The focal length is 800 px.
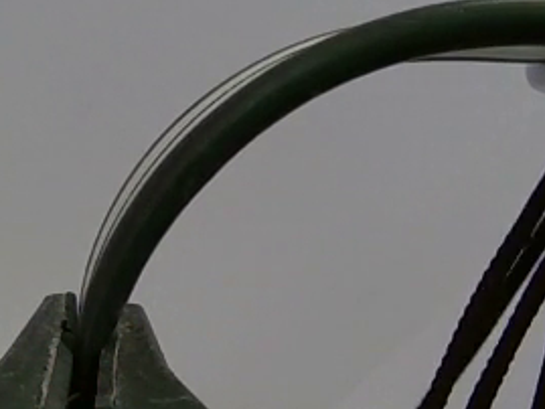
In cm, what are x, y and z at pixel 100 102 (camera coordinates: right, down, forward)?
(-13.4, -8.0, 61.0)

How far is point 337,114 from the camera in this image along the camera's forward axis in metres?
0.711

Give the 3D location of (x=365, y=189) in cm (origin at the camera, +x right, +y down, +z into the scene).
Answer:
(8.4, -1.4, 77.8)

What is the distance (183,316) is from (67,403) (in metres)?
0.693

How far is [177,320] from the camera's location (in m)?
0.792

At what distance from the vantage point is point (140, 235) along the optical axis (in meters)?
0.118

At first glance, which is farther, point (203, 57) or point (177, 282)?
point (177, 282)

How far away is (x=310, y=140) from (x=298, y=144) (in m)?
0.011

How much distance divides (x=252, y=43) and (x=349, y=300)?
0.346m

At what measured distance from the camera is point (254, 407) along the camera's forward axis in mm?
931

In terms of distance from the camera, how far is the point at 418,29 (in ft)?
0.403

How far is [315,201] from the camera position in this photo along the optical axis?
2.503 ft

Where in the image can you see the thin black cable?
(525, 304)

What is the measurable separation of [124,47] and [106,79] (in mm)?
29

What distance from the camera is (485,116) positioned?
2.562 ft

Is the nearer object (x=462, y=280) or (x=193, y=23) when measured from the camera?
(x=193, y=23)

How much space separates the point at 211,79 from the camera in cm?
63.9

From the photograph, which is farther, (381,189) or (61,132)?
(381,189)
